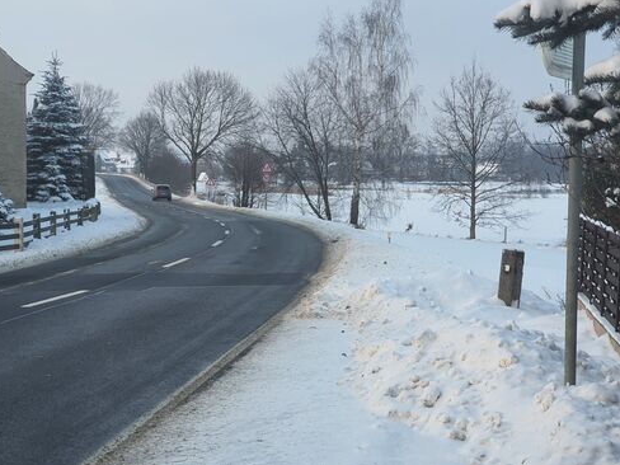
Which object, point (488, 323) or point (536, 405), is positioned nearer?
point (536, 405)

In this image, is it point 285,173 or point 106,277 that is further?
point 285,173

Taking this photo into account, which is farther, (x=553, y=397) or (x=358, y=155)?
(x=358, y=155)

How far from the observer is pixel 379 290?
11.4 m

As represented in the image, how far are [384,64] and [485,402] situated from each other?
35256 millimetres

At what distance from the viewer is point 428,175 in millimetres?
52197

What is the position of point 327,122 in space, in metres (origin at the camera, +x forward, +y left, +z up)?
(41.98, -0.97, 6.30)

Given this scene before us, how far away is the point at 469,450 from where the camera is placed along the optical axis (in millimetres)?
4845

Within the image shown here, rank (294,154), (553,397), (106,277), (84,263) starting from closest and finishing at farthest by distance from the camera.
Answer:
(553,397) → (106,277) → (84,263) → (294,154)

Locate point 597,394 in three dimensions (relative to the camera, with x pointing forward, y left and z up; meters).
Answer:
(5.08, -1.95, -1.10)

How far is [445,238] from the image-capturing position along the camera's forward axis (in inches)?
1335

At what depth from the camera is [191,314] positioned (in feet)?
36.2

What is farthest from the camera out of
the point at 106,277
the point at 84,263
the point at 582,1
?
the point at 84,263

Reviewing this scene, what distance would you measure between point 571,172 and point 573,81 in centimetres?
91

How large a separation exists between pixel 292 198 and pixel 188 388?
63578 mm

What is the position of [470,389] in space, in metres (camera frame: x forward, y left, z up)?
(5.74, -1.24, -1.22)

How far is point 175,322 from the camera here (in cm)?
1036

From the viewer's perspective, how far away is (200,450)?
200 inches

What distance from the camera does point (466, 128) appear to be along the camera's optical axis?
43254mm

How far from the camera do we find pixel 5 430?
17.9ft

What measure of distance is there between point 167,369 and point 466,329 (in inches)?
122

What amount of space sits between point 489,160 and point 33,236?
26.3 m

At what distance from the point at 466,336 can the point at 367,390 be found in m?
1.11
